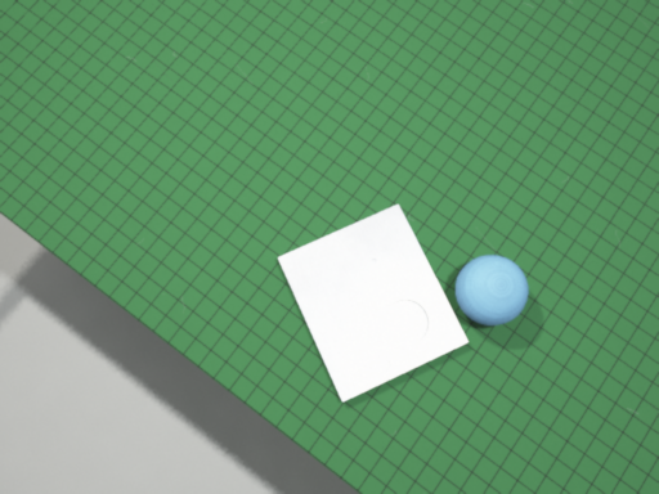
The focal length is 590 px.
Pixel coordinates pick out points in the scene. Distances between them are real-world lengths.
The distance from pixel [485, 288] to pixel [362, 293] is 0.127 m.
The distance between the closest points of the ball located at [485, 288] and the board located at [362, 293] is 0.010 m.
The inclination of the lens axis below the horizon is 77 deg.
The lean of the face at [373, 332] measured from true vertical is 90 deg.
